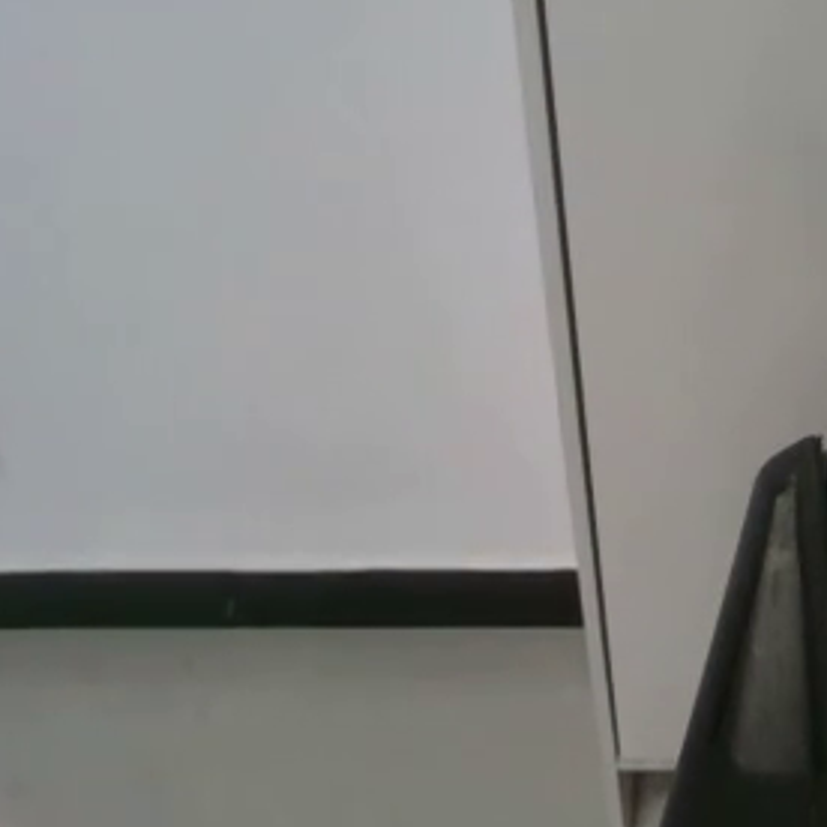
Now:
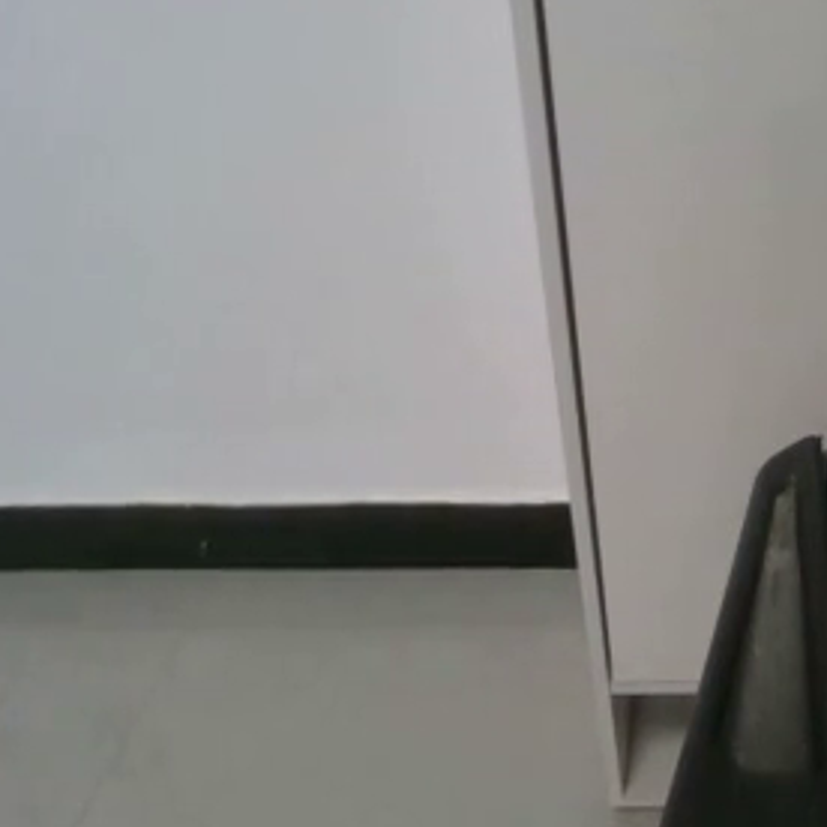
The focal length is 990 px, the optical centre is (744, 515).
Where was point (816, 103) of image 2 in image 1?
[809, 291]
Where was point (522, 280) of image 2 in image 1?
[536, 373]
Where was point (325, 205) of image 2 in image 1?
[352, 306]
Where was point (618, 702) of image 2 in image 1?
[623, 772]
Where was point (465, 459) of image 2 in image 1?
[479, 531]
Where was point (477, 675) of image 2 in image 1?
[490, 735]
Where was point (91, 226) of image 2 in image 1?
[133, 322]
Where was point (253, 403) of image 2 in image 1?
[280, 479]
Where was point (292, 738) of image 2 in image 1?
[316, 797]
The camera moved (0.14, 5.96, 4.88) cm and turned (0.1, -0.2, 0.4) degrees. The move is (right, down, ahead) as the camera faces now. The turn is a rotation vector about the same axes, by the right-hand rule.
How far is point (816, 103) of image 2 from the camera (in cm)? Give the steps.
In image 1: (809, 291)
Lens distortion: small
With the camera's turn undone = (809, 291) rotated by (-0.1, 0.2, -0.4) degrees = (811, 292)
Shift in y = 292 - 103 = 189 px
Pixels from centre = 292 - 515 = -223 px
Depth = (focal length * move down - pixels from centre * move ahead) / shift = (990 * 5.96 - (-223) * 4.88) / 189 = (5900.4 - (-1088.24)) / 189 = 6988.64 / 189 = 37.0 cm
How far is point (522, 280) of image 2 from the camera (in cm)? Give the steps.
In image 1: (536, 373)
Lens distortion: small
With the camera's turn undone = (536, 373) rotated by (-0.1, 0.2, -0.4) degrees = (539, 376)
Shift in y = 376 - 280 = 96 px
Pixels from centre = 376 - 515 = -139 px
Depth = (focal length * move down - pixels from centre * move ahead) / shift = (990 * 5.96 - (-139) * 4.88) / 96 = (5900.4 - (-678.32)) / 96 = 6578.72 / 96 = 68.5 cm
